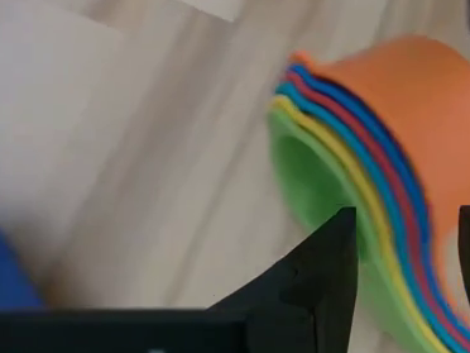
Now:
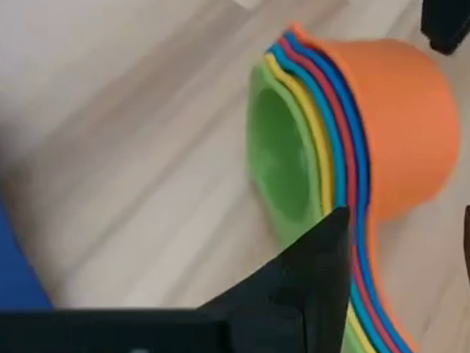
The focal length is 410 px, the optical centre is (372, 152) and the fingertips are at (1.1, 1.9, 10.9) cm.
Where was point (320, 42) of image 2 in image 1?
[333, 70]
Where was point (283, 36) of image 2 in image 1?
[291, 69]
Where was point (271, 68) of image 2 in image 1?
[287, 112]
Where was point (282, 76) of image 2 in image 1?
[302, 120]
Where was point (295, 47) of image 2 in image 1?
[309, 83]
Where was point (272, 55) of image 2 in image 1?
[285, 96]
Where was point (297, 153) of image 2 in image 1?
[339, 194]
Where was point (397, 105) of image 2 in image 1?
[438, 123]
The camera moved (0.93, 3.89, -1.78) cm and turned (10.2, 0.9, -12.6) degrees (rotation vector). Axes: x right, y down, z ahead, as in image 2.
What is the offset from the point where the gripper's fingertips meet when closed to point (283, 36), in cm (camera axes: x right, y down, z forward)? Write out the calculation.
Same point in image 1: (291, 69)
Lens distortion: small
Corrected for the turn = (291, 69) rotated by (-10.2, -0.9, 12.6) degrees = (298, 126)
Shift in y = 126 - 36 = 90 px
Pixels from centre = 126 - 152 = -26 px
Depth = (focal length × move down - pixels from centre × move ahead) / shift = (410 × 3.89 - (-26) × (-1.78)) / 90 = (1594.9 - 46.28) / 90 = 1548.62 / 90 = 17.2 cm
Right of the camera = (x - centre x) × depth / focal length = (283 - 372) × 17.2 / 410 = -3.7 cm
Down from the camera = (y - centre y) × depth / focal length = (36 - 152) × 17.2 / 410 = -4.9 cm
From the fingertips = (right, down, depth) - fingertips = (-3.7, -4.9, 17.2) - (1.1, 1.9, 10.9) = (-4.8, -6.8, 6.3) cm
Between the fingers? no
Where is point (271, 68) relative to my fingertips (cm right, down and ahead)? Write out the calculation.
Same point in image 1: (287, 112)
Lens distortion: small
Corrected for the turn = (287, 112) rotated by (-10.2, -0.9, 12.6) degrees = (284, 166)
Shift in y = 166 - 68 = 98 px
Pixels from centre = 166 - 152 = 14 px
Depth = (focal length × move down - pixels from centre × move ahead) / shift = (410 × 3.89 - 14 × (-1.78)) / 98 = (1594.9 - (-24.92)) / 98 = 1619.82 / 98 = 16.5 cm
Right of the camera = (x - centre x) × depth / focal length = (271 - 372) × 16.5 / 410 = -4.1 cm
Down from the camera = (y - centre y) × depth / focal length = (68 - 152) × 16.5 / 410 = -3.4 cm
From the fingertips = (right, down, depth) - fingertips = (-4.1, -3.4, 16.5) - (1.1, 1.9, 10.9) = (-5.2, -5.3, 5.6) cm
Between the fingers? no
